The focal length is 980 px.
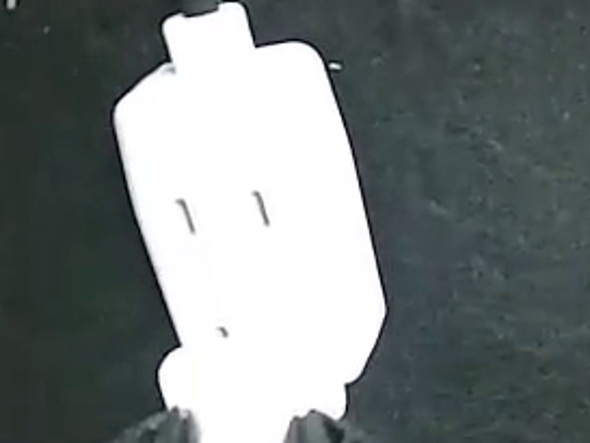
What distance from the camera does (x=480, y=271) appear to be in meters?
0.154

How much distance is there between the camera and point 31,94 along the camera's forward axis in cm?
14.7

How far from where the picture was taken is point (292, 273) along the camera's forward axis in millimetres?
135

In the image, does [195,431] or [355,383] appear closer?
[195,431]

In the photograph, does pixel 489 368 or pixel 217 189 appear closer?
pixel 217 189

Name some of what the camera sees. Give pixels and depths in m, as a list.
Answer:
- plug (232, 424): 0.131 m

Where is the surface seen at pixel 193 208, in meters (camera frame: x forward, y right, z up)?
(0.134, -0.014, 0.002)

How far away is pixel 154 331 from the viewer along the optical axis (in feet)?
0.525

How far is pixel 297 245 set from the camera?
13.5cm

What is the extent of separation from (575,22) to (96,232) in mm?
77

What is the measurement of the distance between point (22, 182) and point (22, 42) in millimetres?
21

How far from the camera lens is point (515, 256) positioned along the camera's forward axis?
153mm

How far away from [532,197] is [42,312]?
0.262ft

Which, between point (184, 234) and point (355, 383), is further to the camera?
point (355, 383)

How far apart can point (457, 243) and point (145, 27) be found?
2.22 inches

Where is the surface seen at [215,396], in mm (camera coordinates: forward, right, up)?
(132, -11, -24)

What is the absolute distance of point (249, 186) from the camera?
13.4 cm

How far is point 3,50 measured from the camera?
145 mm
